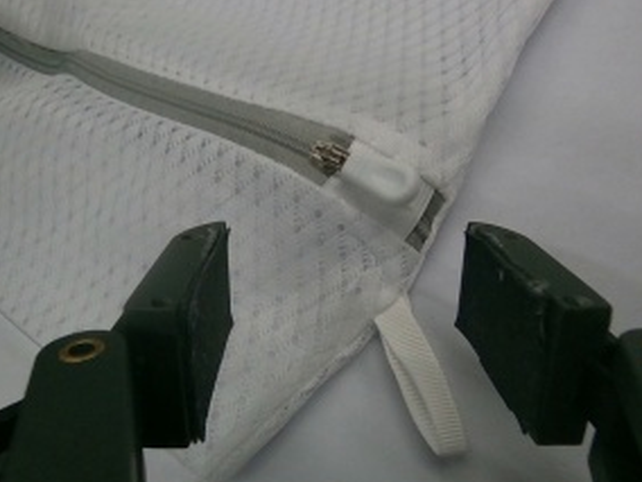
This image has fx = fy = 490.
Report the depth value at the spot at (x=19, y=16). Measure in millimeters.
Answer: About 230 mm
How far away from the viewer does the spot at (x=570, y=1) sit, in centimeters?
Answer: About 16.1 cm
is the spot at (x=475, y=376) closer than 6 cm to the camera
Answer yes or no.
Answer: No
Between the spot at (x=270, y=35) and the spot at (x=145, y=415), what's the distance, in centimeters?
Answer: About 15.5 cm
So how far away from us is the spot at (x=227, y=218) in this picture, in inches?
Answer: About 5.6 in
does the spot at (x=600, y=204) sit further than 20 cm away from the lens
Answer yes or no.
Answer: No
